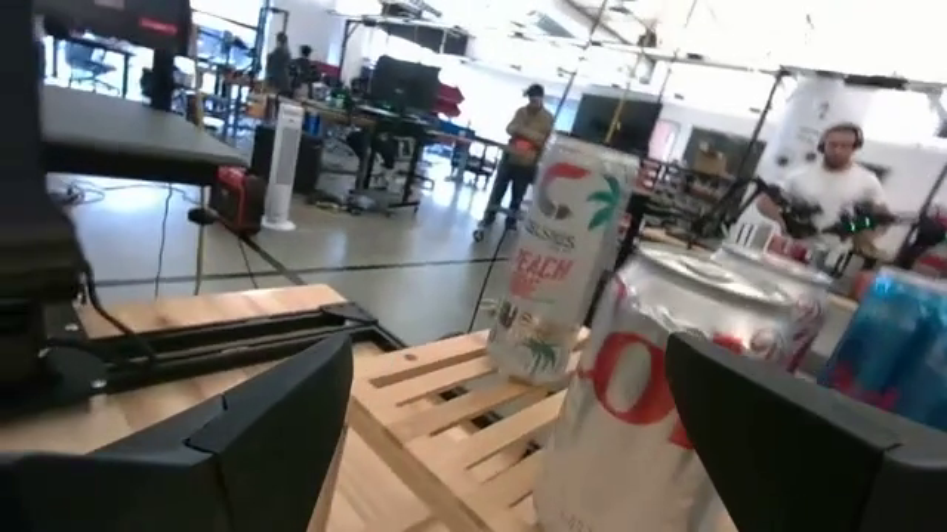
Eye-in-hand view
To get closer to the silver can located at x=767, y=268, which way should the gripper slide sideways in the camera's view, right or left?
right
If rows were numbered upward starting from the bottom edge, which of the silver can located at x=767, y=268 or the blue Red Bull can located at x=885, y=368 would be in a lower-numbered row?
the blue Red Bull can
